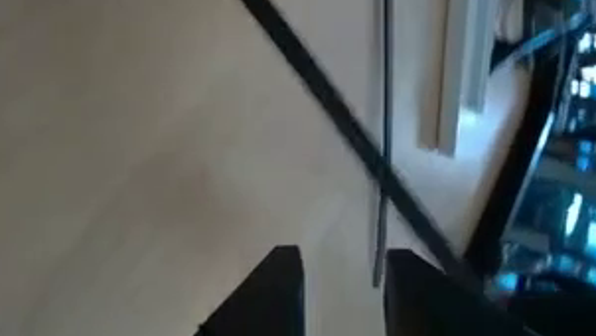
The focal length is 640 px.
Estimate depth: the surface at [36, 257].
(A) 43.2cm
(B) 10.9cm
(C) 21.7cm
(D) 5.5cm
B
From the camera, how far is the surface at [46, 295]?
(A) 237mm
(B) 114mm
B
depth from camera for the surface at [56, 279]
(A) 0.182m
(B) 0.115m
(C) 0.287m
B
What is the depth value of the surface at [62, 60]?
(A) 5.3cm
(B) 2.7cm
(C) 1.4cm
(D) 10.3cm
D
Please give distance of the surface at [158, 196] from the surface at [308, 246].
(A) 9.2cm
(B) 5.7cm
A
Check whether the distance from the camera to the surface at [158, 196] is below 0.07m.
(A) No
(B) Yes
A
